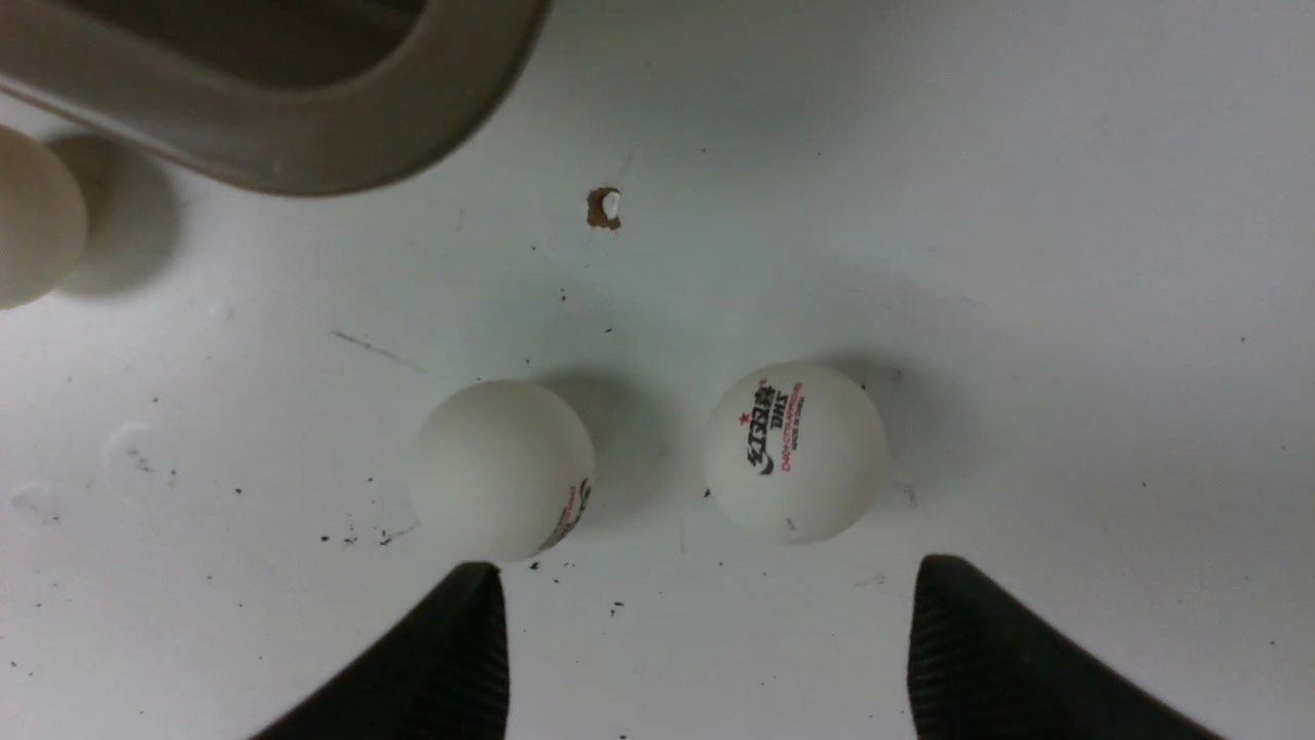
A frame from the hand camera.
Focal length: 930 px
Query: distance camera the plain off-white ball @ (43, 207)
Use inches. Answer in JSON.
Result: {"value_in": 8}
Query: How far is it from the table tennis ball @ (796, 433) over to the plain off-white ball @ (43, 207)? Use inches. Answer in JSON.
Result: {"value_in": 6}
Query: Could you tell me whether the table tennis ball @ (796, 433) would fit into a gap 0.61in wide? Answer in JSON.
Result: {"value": false}
